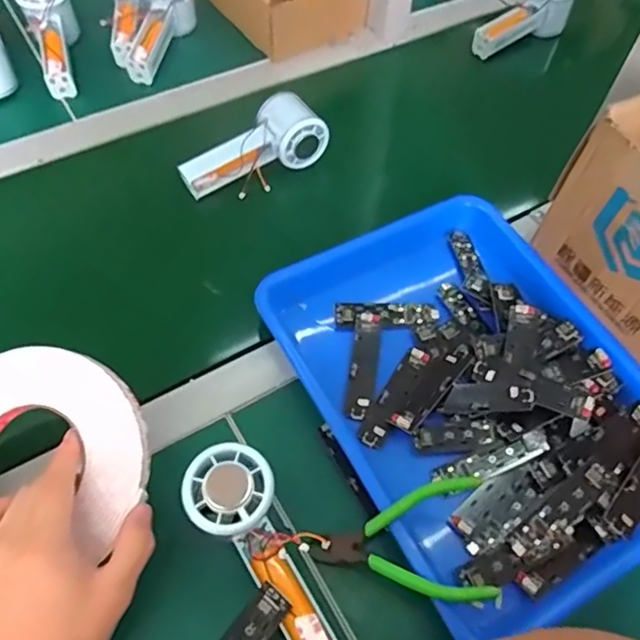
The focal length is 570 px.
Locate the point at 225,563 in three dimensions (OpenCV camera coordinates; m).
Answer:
(-0.059, 0.153, 0.363)

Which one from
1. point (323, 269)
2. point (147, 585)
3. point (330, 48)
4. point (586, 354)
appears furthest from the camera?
point (330, 48)

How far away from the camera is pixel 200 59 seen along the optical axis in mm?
772

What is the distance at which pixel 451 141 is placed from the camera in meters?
0.878

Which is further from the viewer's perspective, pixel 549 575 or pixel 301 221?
pixel 301 221

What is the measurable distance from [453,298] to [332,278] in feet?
0.370

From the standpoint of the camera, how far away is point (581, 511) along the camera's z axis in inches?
16.16

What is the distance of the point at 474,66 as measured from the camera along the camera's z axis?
2.672ft

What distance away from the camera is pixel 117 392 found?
1.302 feet

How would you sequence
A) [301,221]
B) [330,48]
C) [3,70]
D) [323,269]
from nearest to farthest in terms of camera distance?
1. [323,269]
2. [3,70]
3. [330,48]
4. [301,221]

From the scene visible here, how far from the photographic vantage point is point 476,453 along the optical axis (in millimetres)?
440

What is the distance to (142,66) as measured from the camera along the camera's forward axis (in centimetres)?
66.6

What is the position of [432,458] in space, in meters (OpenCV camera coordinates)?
(0.088, 0.108, 0.443)

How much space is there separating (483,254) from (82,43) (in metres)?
0.543

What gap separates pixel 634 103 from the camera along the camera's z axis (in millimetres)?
417

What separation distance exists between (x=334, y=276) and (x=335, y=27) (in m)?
0.370

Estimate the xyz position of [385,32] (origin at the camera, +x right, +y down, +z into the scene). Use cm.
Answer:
(8.1, -35.8, 71.3)

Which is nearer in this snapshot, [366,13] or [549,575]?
[549,575]

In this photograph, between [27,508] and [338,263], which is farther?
[338,263]

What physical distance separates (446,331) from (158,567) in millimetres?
292

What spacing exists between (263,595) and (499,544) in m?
0.171

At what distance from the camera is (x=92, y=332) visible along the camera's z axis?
0.778 m

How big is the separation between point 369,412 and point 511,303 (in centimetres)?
15.9
